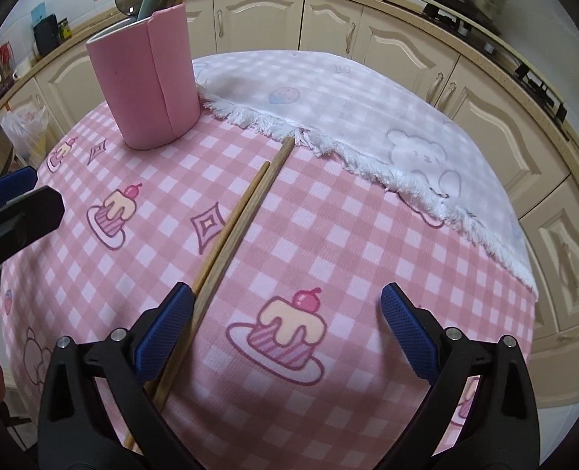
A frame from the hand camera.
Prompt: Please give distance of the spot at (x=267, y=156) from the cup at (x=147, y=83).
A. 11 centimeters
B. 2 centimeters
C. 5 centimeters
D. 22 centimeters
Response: A

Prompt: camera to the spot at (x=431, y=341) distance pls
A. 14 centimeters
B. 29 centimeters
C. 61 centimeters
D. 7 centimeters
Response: D

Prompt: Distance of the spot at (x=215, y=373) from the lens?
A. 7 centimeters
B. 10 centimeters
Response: B

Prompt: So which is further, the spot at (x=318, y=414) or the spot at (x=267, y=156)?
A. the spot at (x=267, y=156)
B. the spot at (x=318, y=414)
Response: A

